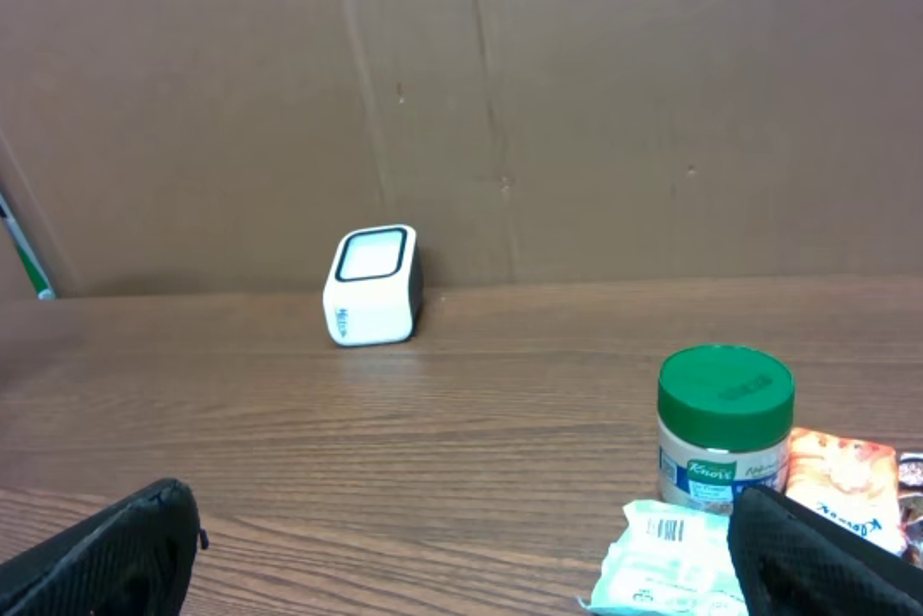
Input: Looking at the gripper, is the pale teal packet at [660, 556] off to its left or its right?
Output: right
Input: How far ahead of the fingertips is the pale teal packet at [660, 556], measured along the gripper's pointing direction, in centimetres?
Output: 12.4cm
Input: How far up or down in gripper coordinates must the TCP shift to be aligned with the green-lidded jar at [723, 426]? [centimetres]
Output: down by 9.2cm
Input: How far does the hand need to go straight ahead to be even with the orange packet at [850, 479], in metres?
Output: 0.150m
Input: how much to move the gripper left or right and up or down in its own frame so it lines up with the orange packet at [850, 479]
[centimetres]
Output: right by 19.6cm, down by 12.8cm
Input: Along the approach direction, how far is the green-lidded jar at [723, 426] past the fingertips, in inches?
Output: 5.8in
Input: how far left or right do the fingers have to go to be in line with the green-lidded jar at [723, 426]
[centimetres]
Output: right by 12.2cm
